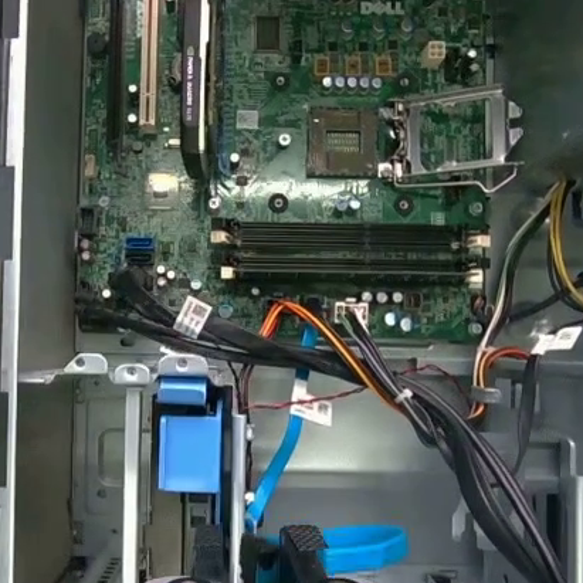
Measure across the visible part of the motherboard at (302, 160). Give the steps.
True span: about 23.2 cm
Opposite edges: (82, 153), (474, 166)
Apparent span = sqrt((474 - 82)^2 + (166 - 153)^2) = 392 px
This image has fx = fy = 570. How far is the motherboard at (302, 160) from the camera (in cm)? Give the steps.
Distance from the camera = focal length * true span / apparent span = 570 * 23.2 / 392 = 33.7 cm
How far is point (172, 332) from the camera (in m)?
0.281
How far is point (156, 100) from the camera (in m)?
0.336
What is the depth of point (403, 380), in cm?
29.2
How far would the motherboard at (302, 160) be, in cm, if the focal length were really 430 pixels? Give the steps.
Distance from the camera = focal length * true span / apparent span = 430 * 23.2 / 392 = 25.4 cm
